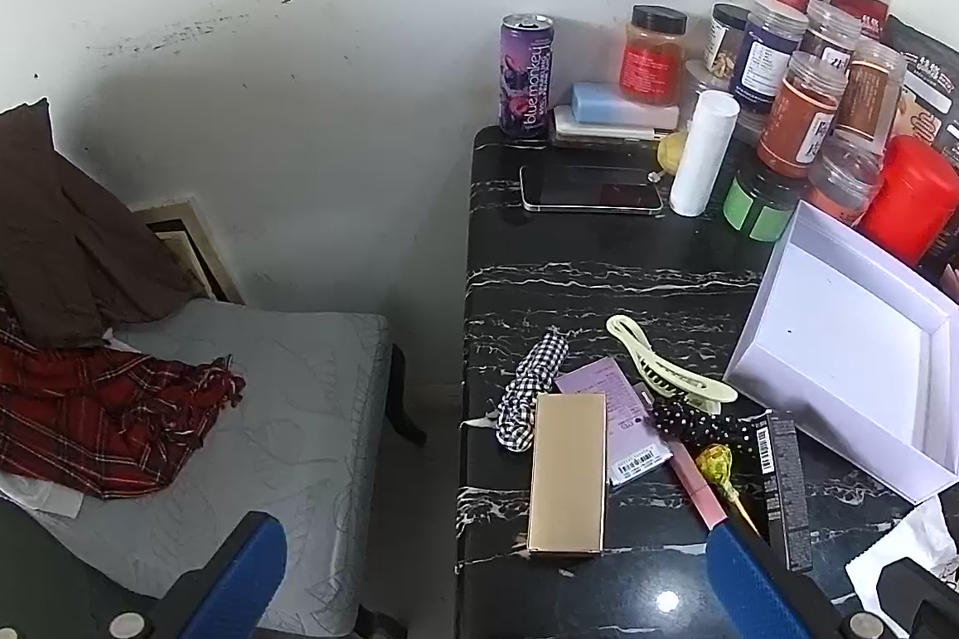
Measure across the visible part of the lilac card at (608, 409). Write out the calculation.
Real span ≈ 8.9 cm
Opposite edges: (584, 366), (644, 473)
Apparent span = √((644 − 584)² + (473 − 366)²) = 123 px
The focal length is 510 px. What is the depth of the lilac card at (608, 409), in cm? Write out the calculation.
Depth = focal length × real span / apparent span = 510 × 8.9 / 123 = 36.9 cm
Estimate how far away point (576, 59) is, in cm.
49.9
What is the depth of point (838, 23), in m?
0.31
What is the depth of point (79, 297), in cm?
49.6
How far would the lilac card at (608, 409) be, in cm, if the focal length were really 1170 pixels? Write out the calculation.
Depth = focal length × real span / apparent span = 1170 × 8.9 / 123 = 84.7 cm
